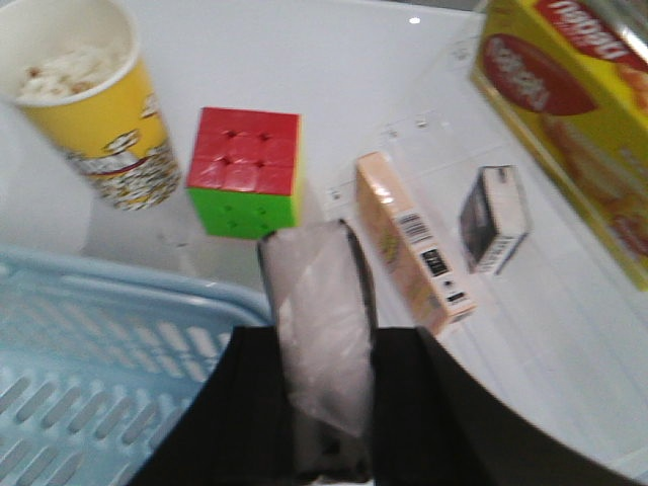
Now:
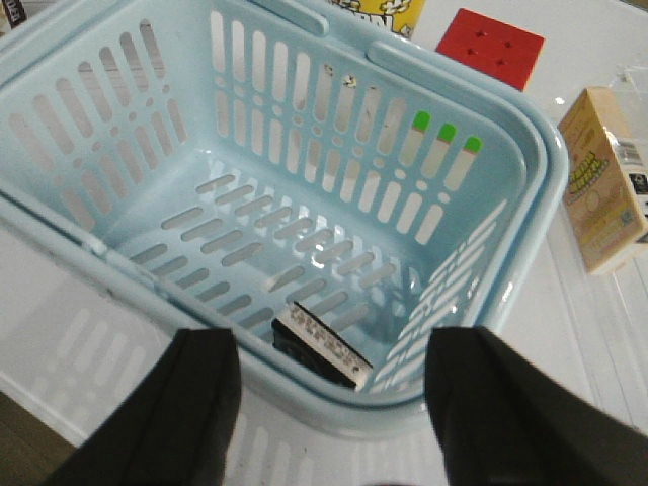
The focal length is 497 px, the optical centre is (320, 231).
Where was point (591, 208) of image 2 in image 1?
[406, 283]
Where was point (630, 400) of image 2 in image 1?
hidden
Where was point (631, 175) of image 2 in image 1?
[423, 255]
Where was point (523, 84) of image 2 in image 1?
[290, 185]
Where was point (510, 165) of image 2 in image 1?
hidden
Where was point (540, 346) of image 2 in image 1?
hidden
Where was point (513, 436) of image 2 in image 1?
on the gripper
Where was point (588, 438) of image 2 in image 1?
on the gripper
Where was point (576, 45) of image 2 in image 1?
[356, 70]
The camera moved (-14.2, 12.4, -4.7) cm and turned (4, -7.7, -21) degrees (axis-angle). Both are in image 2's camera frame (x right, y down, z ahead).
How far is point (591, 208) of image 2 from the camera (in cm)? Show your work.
Match in image 1: (406, 283)
Lens distortion: small
With the camera's turn undone = (406, 283) rotated by (-4, 7.7, 21) degrees = (445, 361)
Disparity in y = 361 - 208 = 153 px
Pixels from centre = 361 - 231 = 130 px
Depth = (focal length × move down - pixels from centre × move ahead) / disparity = (497 × 12.4 - 130 × (-4.7)) / 153 = (6162.8 - (-611)) / 153 = 6773.8 / 153 = 44.3 cm
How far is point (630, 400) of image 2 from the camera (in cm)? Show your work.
Match in image 1: hidden, so can't triangulate
Depth by eye ≈ 40.5 cm
